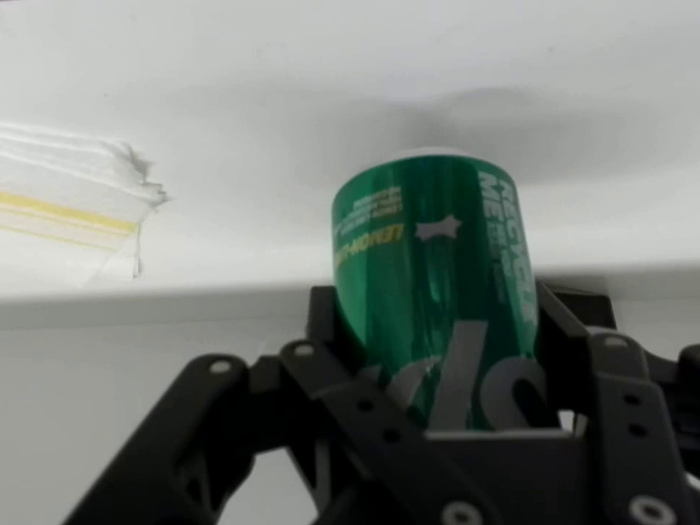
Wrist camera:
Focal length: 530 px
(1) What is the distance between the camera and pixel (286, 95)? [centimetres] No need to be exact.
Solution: 18 centimetres
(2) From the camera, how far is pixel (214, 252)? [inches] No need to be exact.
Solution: 12 inches
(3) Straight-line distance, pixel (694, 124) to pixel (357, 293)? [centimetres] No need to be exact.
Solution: 15 centimetres
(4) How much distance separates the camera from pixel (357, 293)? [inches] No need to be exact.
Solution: 6 inches
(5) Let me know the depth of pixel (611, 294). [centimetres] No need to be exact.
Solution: 41 centimetres
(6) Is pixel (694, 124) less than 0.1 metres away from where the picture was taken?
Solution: no
